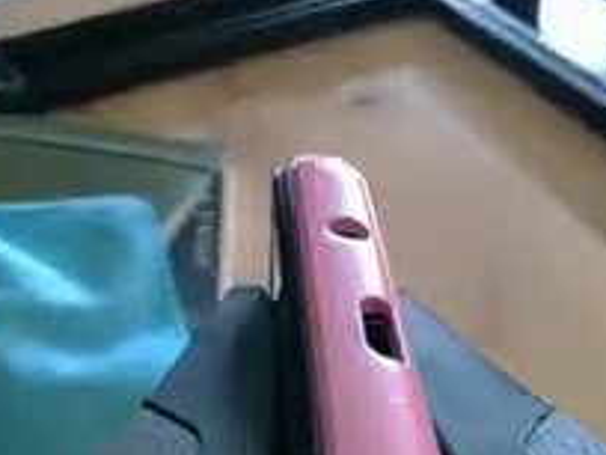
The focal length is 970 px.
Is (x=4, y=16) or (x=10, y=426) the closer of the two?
(x=10, y=426)

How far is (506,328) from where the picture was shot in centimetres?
41.1

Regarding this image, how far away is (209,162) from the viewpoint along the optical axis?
0.47 metres

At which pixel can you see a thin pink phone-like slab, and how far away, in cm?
(343, 414), 7.2 cm

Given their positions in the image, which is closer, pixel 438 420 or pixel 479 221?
pixel 438 420

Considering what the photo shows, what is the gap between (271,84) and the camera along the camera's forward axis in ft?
1.90

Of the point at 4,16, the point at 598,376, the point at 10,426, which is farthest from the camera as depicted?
the point at 4,16

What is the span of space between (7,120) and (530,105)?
11.52 inches

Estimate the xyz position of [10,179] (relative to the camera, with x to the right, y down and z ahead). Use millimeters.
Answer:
(-146, -24, 472)

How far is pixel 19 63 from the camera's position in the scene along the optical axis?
582 millimetres

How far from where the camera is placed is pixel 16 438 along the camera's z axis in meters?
0.33

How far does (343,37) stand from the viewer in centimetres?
62.6

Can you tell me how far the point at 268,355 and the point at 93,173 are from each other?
39.5cm

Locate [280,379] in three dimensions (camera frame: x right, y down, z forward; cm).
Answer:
(-0.2, 1.3, 8.3)

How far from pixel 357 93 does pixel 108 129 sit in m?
0.15

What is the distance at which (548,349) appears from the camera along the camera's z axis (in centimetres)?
40.0

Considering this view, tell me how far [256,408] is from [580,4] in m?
2.52

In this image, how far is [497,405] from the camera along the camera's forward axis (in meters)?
0.08
